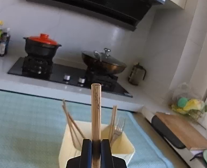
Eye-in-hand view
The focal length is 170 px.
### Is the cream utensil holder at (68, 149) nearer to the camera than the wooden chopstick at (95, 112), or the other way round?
wooden chopstick

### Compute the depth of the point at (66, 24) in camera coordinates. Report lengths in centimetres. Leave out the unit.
121.7

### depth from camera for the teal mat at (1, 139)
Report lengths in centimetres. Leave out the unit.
41.0

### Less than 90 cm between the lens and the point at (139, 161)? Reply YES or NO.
YES.

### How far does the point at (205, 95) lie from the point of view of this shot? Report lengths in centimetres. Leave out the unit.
100.8

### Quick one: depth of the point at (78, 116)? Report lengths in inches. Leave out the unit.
28.0

